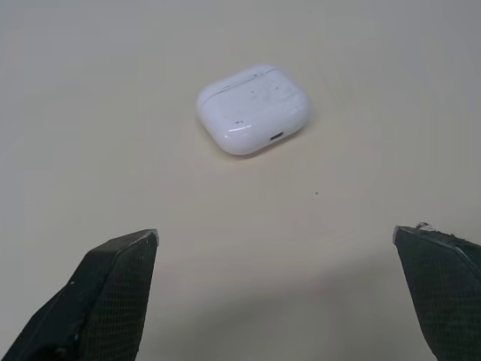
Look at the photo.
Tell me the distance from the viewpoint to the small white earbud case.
Close to 15.7cm.

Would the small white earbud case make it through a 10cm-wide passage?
yes

